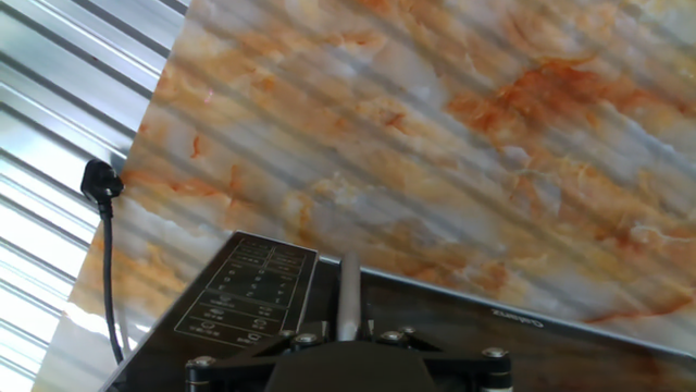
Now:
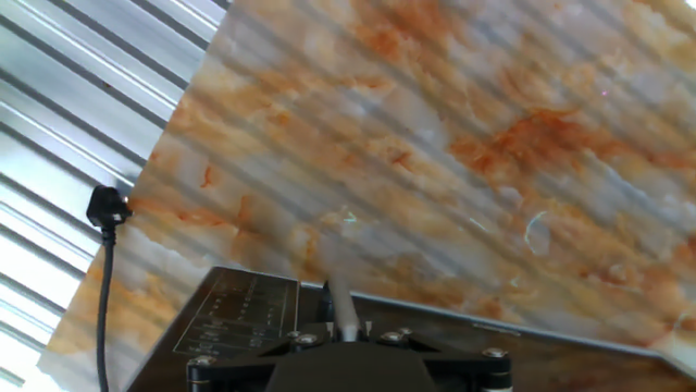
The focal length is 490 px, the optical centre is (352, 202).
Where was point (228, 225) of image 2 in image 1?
[221, 195]
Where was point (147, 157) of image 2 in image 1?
[136, 129]
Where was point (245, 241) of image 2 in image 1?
[238, 210]
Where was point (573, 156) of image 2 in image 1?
[589, 109]
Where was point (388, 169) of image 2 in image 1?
[381, 132]
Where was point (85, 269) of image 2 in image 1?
[89, 240]
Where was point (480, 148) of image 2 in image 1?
[482, 105]
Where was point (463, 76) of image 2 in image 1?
[462, 26]
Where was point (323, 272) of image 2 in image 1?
[318, 240]
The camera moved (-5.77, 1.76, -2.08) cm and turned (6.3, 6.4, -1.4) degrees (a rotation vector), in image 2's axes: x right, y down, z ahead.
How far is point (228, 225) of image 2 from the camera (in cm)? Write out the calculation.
In image 1: (221, 195)
Lens distortion: small
With the camera's turn undone = (221, 195) rotated by (-6.3, -6.4, 1.4) degrees = (159, 246)
Parallax in x = 159 - 228 = -69 px
Pixels from centre = 159 - 352 = -193 px
Depth = (focal length * move right - pixels from centre * move ahead) / parallax = (490 * (-5.77) - (-193) * (-2.08)) / (-69) = (-2827.3 - 401.44) / (-69) = -3228.74 / (-69) = 46.8 cm
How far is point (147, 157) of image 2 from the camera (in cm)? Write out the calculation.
In image 1: (136, 129)
Lens distortion: small
With the camera's turn undone = (136, 129) rotated by (-6.3, -6.4, 1.4) degrees = (71, 175)
Parallax in x = 71 - 147 = -76 px
Pixels from centre = 71 - 352 = -281 px
Depth = (focal length * move right - pixels from centre * move ahead) / parallax = (490 * (-5.77) - (-281) * (-2.08)) / (-76) = (-2827.3 - 584.48) / (-76) = -3411.78 / (-76) = 44.9 cm
